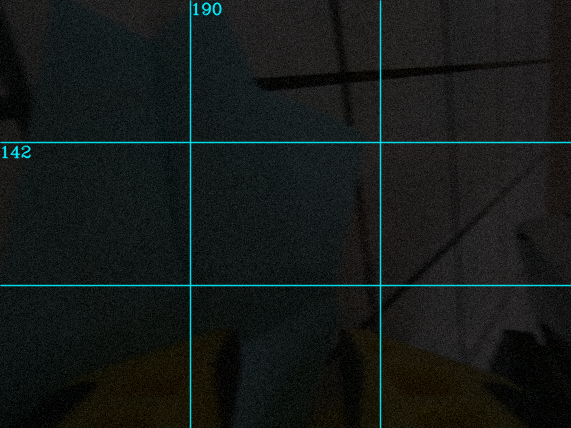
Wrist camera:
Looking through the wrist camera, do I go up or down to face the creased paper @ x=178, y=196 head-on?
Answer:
up
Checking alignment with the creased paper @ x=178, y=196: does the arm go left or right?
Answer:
left
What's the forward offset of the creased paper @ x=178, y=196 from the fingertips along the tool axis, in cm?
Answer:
1.0
